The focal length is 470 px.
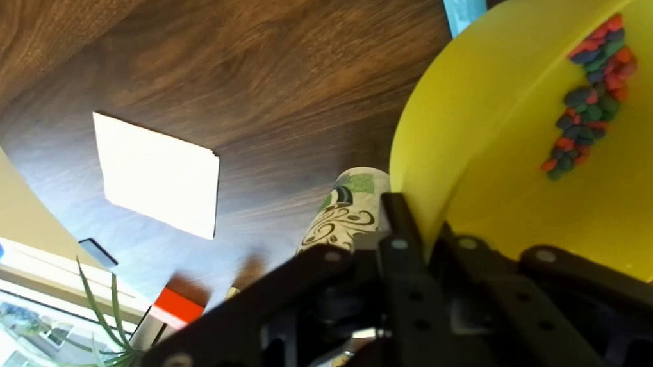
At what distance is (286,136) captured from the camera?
1.296 ft

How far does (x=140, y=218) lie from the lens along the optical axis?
52.5 centimetres

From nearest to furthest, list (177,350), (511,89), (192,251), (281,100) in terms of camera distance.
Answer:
(177,350) < (511,89) < (281,100) < (192,251)

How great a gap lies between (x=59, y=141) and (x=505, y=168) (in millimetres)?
438

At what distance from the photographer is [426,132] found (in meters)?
0.150

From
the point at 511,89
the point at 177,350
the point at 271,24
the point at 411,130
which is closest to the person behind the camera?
the point at 177,350

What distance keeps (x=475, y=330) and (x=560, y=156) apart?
0.155 metres

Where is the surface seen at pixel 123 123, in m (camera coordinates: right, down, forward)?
(-0.190, -0.056, 0.435)

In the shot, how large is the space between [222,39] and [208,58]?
0.90 inches

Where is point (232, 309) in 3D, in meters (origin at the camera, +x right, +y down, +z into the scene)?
(-0.020, 0.027, 0.100)

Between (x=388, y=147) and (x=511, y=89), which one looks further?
(x=388, y=147)

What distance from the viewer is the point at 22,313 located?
3.880 ft

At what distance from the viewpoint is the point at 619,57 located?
197 millimetres

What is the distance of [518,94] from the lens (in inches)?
4.37

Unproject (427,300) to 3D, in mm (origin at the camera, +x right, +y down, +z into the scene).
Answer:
(21, 24, 97)

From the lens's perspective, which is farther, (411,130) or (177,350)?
(411,130)

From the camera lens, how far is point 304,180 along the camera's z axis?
422mm

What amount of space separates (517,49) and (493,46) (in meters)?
0.014

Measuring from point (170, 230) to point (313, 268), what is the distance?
0.446 meters

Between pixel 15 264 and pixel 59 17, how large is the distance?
3.086 ft

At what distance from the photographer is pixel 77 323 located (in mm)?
1091

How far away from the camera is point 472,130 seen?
4.82 inches

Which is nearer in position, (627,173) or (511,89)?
(511,89)
